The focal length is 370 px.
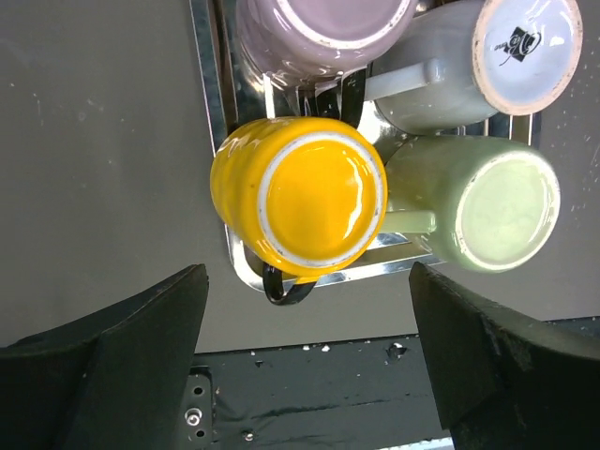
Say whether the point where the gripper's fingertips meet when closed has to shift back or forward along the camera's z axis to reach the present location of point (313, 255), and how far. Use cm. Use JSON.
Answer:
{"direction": "forward", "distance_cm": 3.9}

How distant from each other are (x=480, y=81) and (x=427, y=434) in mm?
328

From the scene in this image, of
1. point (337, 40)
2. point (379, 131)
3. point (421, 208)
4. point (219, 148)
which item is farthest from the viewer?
point (379, 131)

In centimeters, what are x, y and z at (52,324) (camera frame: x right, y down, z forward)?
(-18.0, 7.1, 25.8)

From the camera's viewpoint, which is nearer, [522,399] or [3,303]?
[522,399]

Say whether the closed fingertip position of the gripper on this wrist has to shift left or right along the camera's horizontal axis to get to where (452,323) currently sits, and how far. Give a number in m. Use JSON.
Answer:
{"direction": "right", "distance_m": 0.042}

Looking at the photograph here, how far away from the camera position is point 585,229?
34.6 centimetres

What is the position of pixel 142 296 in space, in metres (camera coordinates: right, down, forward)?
(-0.048, 0.021, 0.107)

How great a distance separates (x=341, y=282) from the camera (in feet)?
0.989

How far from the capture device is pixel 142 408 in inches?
3.65

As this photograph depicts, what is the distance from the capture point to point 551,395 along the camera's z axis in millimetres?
62

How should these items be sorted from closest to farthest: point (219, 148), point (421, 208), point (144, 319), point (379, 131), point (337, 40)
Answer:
1. point (144, 319)
2. point (337, 40)
3. point (421, 208)
4. point (219, 148)
5. point (379, 131)

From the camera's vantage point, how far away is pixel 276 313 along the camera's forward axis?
295 mm

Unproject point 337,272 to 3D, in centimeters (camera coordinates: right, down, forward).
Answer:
(2.5, 3.6, 28.7)

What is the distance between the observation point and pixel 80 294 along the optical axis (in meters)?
0.257

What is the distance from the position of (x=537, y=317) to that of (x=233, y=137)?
13.40 inches

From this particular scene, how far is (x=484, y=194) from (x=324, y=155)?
0.097m

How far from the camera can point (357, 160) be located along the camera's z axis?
0.608 feet

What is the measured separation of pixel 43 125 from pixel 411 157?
0.792ft

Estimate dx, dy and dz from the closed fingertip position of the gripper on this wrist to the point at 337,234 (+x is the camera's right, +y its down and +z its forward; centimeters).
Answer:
(1.6, -1.4, 4.2)

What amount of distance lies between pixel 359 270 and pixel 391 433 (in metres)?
0.174

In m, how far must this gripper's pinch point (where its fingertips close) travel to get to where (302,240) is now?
0.038

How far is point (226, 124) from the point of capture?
24.4 centimetres

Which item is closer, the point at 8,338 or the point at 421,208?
the point at 421,208

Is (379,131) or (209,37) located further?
(379,131)

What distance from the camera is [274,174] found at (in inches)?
6.65

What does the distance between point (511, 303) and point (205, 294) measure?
1.031ft
